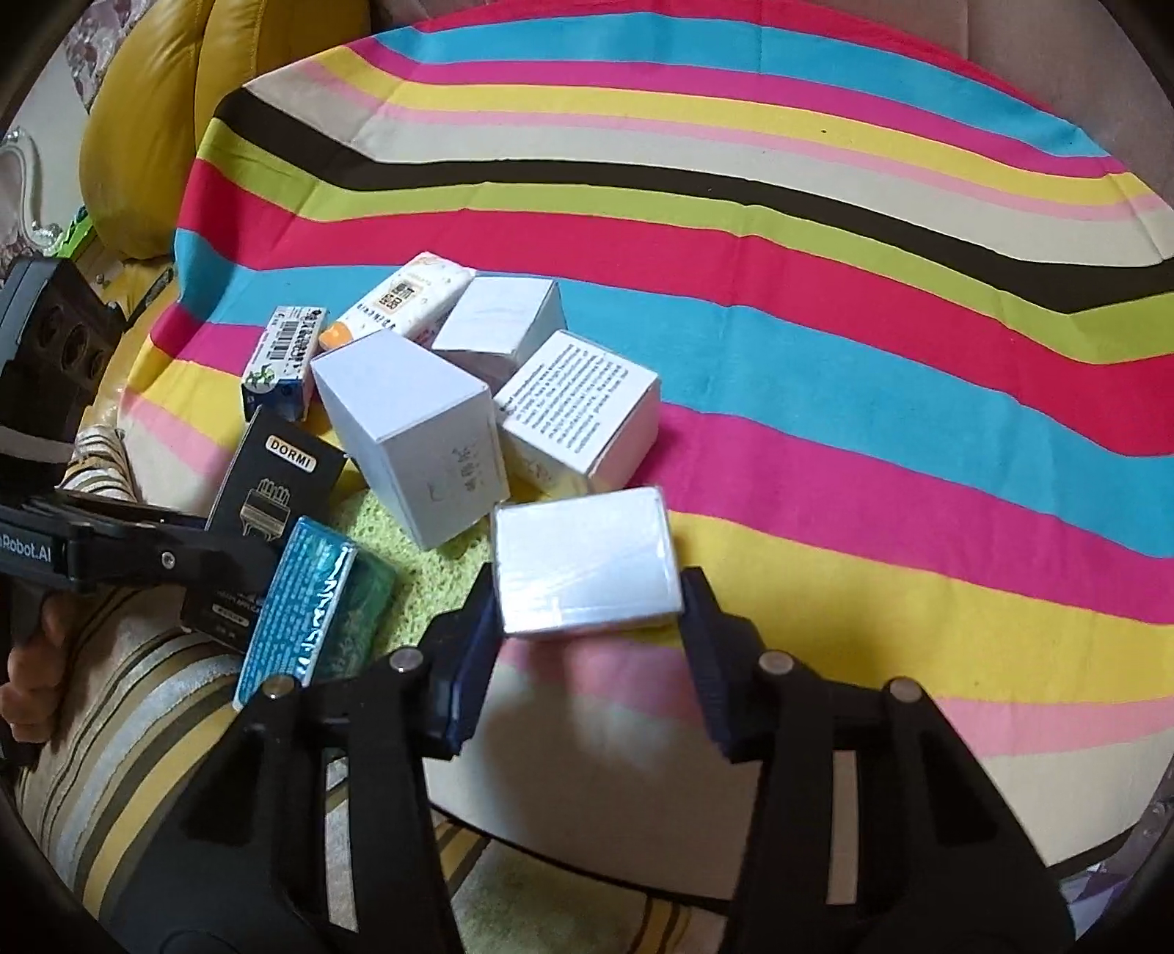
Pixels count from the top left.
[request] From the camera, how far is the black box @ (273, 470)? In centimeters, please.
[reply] Looks like 12.7 centimeters.
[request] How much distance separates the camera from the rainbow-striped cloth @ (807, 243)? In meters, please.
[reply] The camera is 0.220 meters from the rainbow-striped cloth @ (807, 243).
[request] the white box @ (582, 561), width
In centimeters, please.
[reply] About 4.4 centimeters across.
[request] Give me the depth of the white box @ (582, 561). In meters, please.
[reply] About 0.106 meters.
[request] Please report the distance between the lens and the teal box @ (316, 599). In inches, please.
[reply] Looks like 4.1 inches.
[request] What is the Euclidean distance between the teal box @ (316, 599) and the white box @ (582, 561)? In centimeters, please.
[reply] I'd say 7.6 centimeters.
